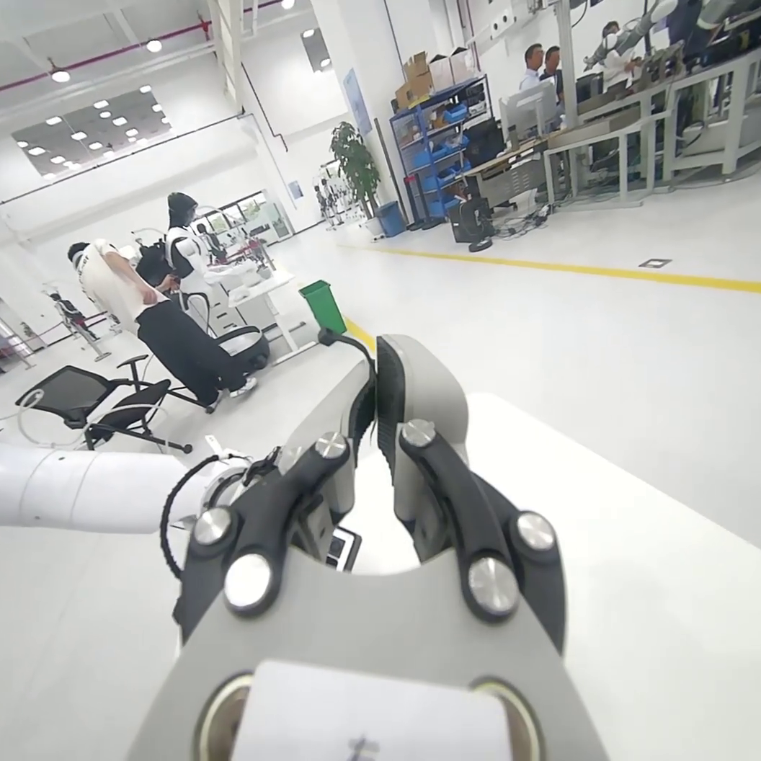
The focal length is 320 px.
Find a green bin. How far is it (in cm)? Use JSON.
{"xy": [318, 294], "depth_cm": 267.9}
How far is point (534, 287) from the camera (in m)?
2.31
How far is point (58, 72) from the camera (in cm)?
498.4
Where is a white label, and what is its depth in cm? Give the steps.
Pixel: (303, 712)
Opposite edges: (245, 710), (504, 710)
Apparent size = 504 - 245 = 259 px
Actual size ≈ 3.4 cm
Distance from the camera = focal length × actual size / apparent size = 320 × 3.4 / 259 = 4.2 cm
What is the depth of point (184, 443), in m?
2.21
